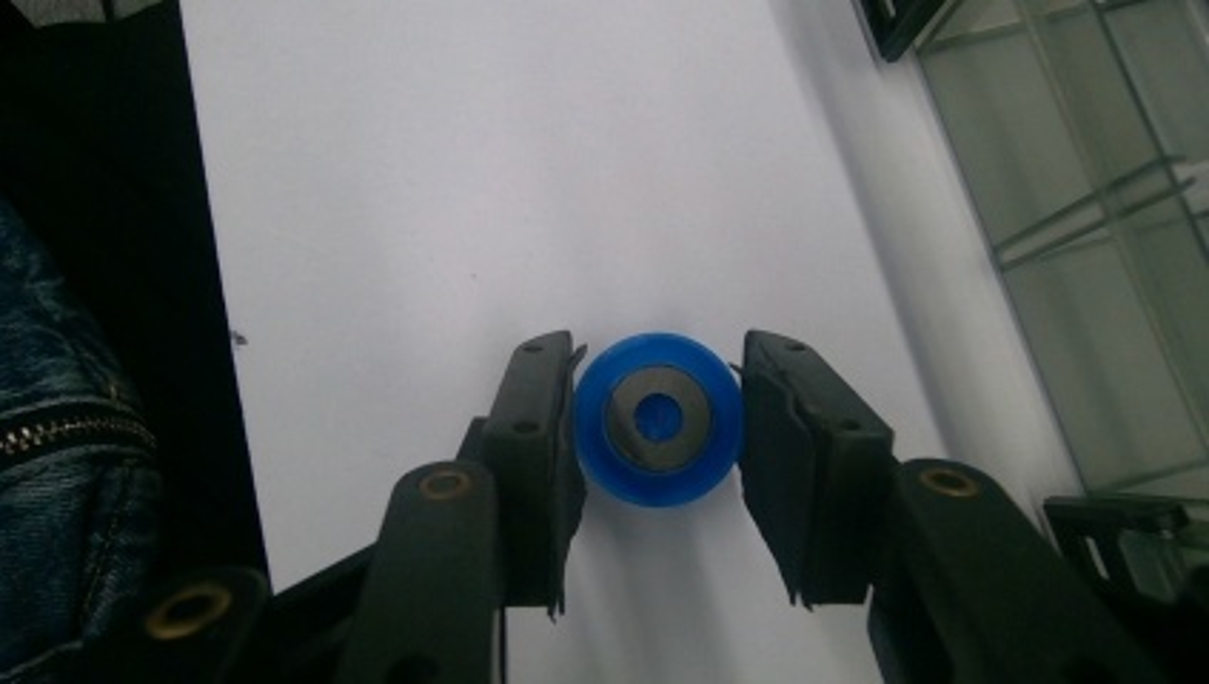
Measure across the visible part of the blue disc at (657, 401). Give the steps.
Actual span ~ 2.5 cm
Opposite edges: (657, 334), (657, 505)
Span in pixels = 505 - 334 = 171 px
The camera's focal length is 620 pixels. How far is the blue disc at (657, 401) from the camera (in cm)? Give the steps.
Distance from the camera = focal length * actual span / span in pixels = 620 * 2.5 / 171 = 9.1 cm
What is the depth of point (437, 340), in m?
0.119
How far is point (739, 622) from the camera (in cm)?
11.1
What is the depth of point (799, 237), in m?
0.123
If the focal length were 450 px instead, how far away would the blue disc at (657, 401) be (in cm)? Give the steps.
Distance from the camera = focal length * actual span / span in pixels = 450 * 2.5 / 171 = 6.6 cm
